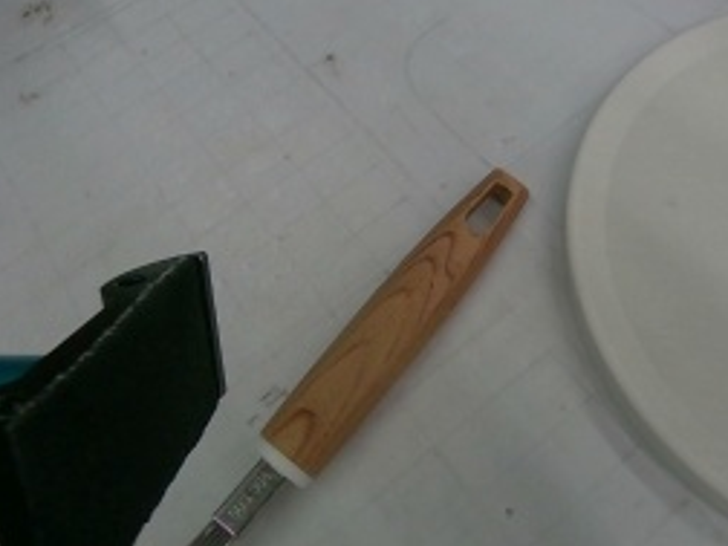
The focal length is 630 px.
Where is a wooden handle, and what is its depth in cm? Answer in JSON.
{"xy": [374, 351], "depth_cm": 18.9}
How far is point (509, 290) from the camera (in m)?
0.213
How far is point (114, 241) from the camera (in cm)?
23.7
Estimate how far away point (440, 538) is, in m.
0.179
